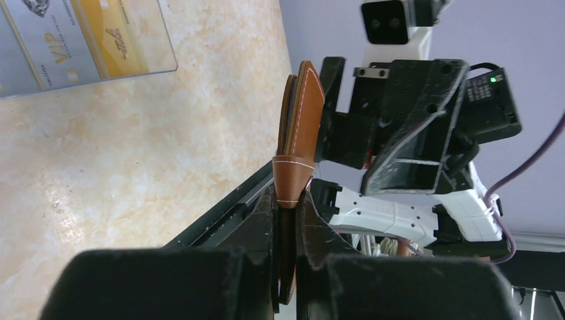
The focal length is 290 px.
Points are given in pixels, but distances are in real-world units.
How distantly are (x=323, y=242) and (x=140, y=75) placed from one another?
0.353 metres

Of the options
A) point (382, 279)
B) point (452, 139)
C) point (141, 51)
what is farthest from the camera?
point (141, 51)

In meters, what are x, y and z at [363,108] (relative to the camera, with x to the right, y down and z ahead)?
(0.073, -0.050, 0.277)

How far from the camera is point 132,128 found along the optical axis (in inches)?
13.72

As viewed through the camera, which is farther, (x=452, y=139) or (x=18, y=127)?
(x=452, y=139)

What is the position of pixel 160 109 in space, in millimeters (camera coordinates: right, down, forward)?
(-171, -68, 385)

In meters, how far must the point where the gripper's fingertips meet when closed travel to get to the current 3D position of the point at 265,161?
0.482

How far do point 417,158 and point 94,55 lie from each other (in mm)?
329

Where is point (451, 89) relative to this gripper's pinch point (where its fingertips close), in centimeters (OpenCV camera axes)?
(11.6, -6.9, 5.2)

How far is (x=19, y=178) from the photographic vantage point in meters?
0.251

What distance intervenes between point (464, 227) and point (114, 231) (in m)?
0.499

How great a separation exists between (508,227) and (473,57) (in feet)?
1.547

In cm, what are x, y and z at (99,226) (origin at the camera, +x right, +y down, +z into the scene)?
(-20.5, 7.2, 31.1)

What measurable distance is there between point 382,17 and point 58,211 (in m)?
0.350

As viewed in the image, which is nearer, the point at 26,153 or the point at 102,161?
the point at 26,153

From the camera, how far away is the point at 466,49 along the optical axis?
63.0 centimetres

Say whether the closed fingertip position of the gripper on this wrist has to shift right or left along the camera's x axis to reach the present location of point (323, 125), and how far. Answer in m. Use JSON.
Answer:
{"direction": "right", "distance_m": 0.034}

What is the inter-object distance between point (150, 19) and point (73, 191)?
23.6 cm

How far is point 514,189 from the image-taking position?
0.727 metres

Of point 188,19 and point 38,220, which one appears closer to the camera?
point 38,220

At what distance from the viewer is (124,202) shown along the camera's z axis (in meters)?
0.338

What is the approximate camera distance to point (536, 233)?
751mm

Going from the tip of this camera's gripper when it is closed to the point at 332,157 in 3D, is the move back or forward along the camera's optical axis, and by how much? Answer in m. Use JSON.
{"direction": "forward", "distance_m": 0.134}

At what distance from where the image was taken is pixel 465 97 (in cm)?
27.5

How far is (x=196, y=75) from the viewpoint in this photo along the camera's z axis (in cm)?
44.9

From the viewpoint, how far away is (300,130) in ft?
0.406

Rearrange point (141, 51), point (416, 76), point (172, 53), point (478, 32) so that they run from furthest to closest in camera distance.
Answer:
point (478, 32) > point (172, 53) > point (141, 51) > point (416, 76)
